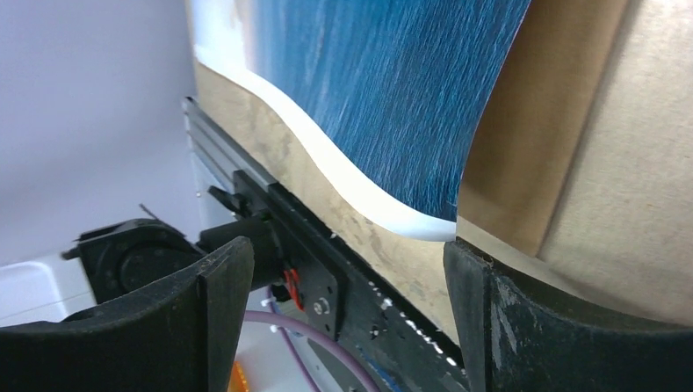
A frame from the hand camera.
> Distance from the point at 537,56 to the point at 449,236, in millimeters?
72mm
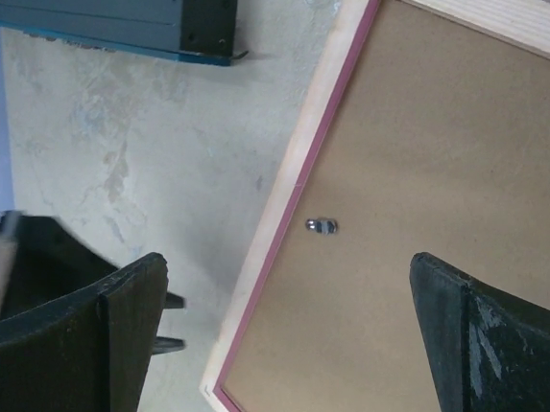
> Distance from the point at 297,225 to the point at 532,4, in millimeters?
168mm
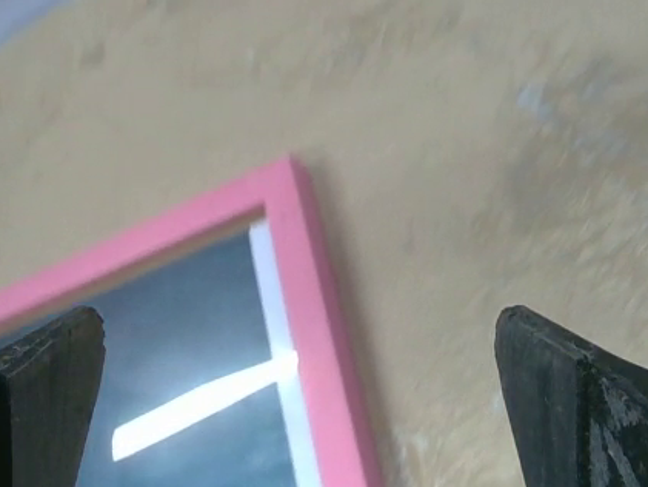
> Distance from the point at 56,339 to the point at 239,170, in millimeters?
264mm
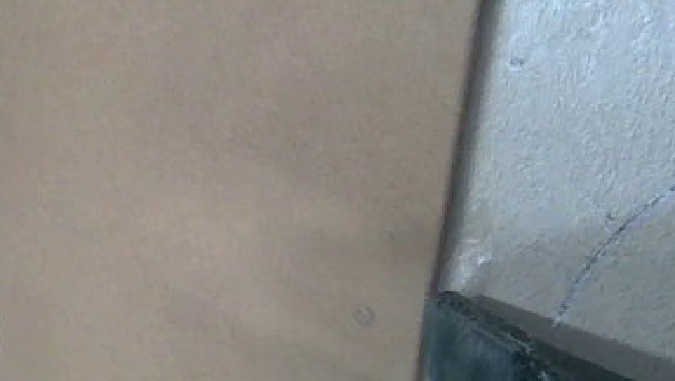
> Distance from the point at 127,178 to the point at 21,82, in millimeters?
55mm
